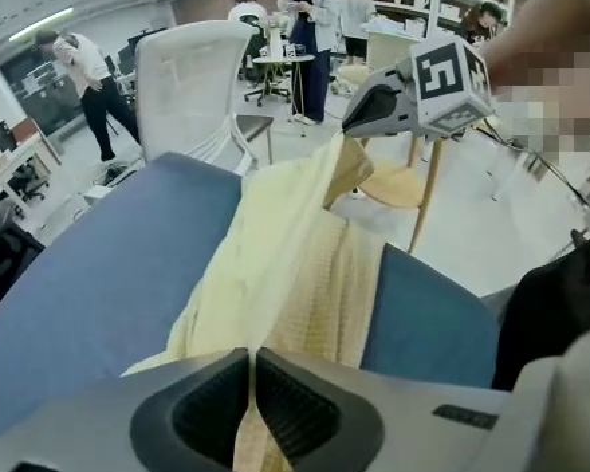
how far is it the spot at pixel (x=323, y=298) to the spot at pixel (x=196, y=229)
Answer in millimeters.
approximately 179 millimeters
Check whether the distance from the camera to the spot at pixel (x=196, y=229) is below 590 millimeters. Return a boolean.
true
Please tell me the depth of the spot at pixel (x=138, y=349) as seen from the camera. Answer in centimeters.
approximately 14.6 centimeters
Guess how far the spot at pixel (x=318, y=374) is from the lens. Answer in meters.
approximately 0.077 meters
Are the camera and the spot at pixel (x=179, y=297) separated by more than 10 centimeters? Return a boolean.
true
